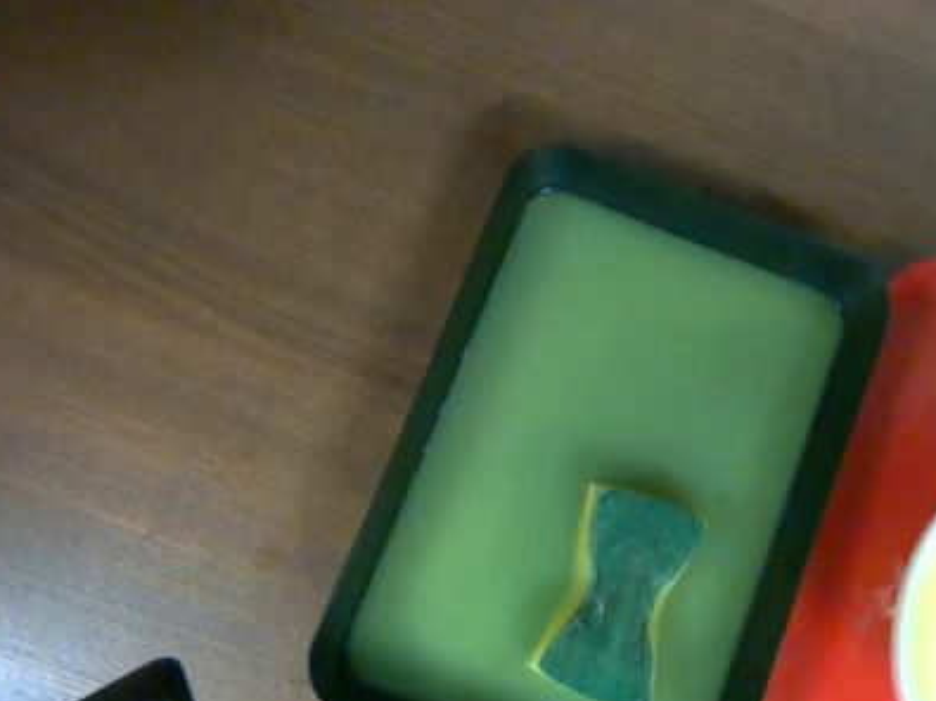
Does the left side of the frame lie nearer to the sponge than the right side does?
no
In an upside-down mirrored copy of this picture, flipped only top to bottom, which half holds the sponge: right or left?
right
